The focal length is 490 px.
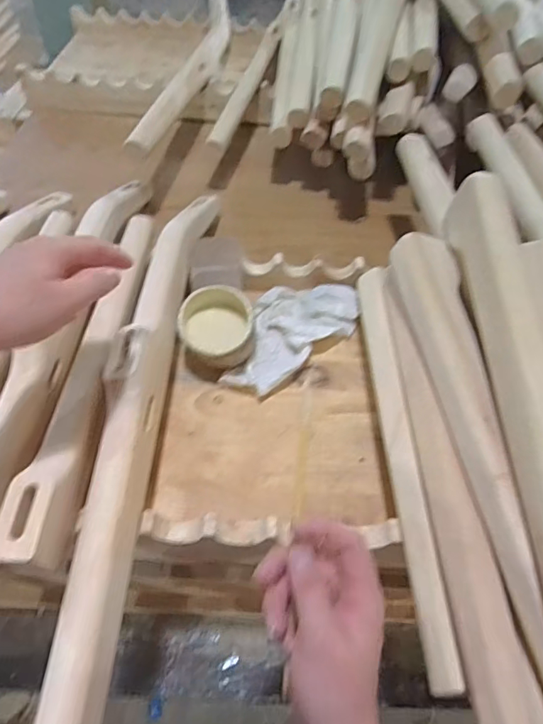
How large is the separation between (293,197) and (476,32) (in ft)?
1.09

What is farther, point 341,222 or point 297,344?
point 341,222

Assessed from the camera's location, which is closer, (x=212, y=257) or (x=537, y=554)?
(x=537, y=554)

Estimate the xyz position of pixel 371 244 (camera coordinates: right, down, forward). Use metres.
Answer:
(0.151, -0.177, 0.731)

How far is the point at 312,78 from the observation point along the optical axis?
75.5 centimetres

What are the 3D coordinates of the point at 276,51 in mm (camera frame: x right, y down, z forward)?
(10, -580, 907)

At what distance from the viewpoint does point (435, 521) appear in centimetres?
36.5

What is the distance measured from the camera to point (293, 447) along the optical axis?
1.607 ft

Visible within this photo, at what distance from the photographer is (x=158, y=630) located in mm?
564

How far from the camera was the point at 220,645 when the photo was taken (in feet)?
1.80

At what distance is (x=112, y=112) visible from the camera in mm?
893

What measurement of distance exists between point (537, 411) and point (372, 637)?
18.6cm

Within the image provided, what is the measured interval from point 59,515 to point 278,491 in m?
0.19

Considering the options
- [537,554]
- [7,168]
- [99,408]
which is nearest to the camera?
[537,554]

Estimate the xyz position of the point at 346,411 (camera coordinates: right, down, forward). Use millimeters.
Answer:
(81, 53, 521)

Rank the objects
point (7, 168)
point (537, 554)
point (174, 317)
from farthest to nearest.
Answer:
1. point (7, 168)
2. point (174, 317)
3. point (537, 554)

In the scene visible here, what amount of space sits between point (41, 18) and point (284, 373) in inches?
73.31

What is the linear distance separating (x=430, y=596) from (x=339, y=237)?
0.54 meters

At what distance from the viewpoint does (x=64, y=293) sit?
12.55 inches

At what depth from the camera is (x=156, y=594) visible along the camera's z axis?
0.55 m

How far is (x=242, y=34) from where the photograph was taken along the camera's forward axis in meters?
1.08

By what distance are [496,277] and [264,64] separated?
713mm
